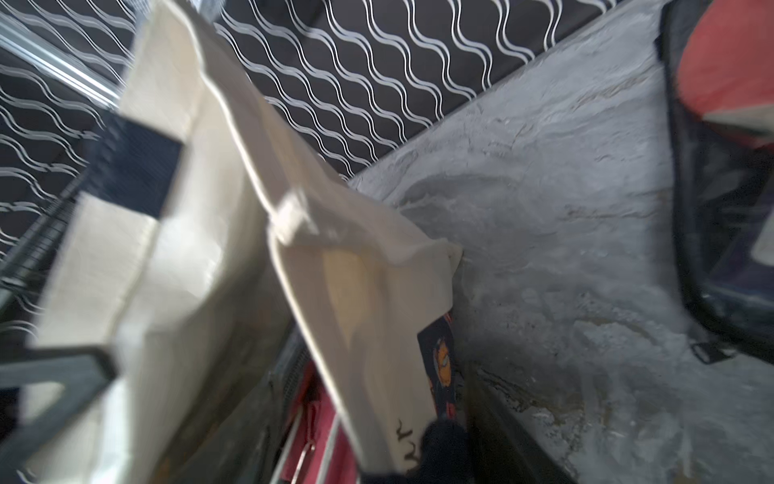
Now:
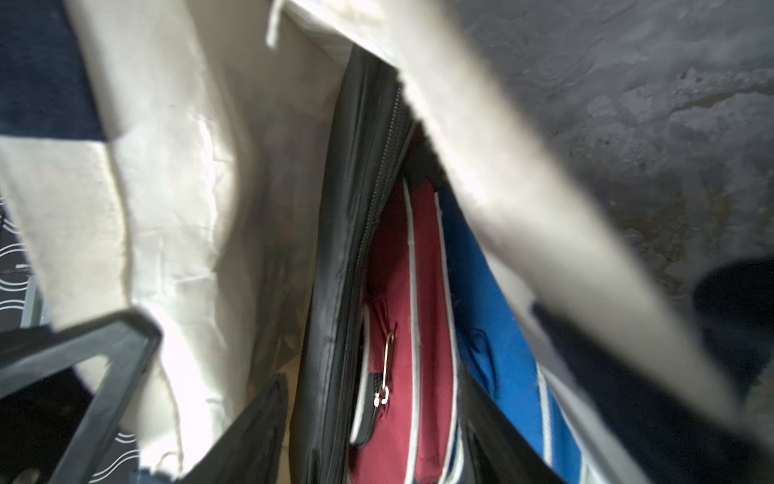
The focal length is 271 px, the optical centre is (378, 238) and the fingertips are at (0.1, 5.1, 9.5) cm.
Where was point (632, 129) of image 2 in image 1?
[550, 323]
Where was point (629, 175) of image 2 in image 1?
[546, 360]
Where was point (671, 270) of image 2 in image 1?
[572, 458]
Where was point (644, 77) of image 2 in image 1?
[559, 286]
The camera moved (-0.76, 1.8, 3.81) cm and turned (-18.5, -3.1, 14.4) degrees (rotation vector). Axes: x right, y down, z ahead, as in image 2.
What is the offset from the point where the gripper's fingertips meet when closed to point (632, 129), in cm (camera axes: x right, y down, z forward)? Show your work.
Same point in image 1: (550, 323)
Lens distortion: small
With the camera's turn undone = (550, 323) rotated by (18.5, 3.1, -14.4) degrees = (572, 188)
Shift in x = 572 - 632 = -60 px
Pixels from centre = 572 - 378 = 194 px
Depth = (focal length * move right - pixels from centre * move ahead) / shift = (271 * (-0.76) - 194 * 3.81) / (-60) = (-205.96 - 739.14) / (-60) = -945.1 / (-60) = 15.8 cm
Right of the camera ~ 14.9 cm
Down from the camera ~ -5.9 cm
Offset = (right, down, depth) - fingertips = (14.9, -5.9, 15.8) - (0.1, 5.1, 9.5) = (14.8, -11.0, 6.3) cm
If I closed now, would that point be between the fingertips? no
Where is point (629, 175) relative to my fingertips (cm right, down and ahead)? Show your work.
Same point in image 1: (546, 360)
Lens distortion: small
With the camera's turn undone = (546, 360) rotated by (18.5, 3.1, -14.4) degrees = (569, 224)
Shift in x = 569 - 629 = -60 px
Pixels from centre = 569 - 378 = 191 px
Depth = (focal length * move right - pixels from centre * move ahead) / shift = (271 * (-0.76) - 191 * 3.81) / (-60) = (-205.96 - 727.71) / (-60) = -933.67 / (-60) = 15.6 cm
Right of the camera ~ 14.5 cm
Down from the camera ~ -3.4 cm
Offset = (right, down, depth) - fingertips = (14.5, -3.4, 15.6) - (0.1, 5.1, 9.5) = (14.4, -8.5, 6.1) cm
If I closed now, would that point be between the fingertips? no
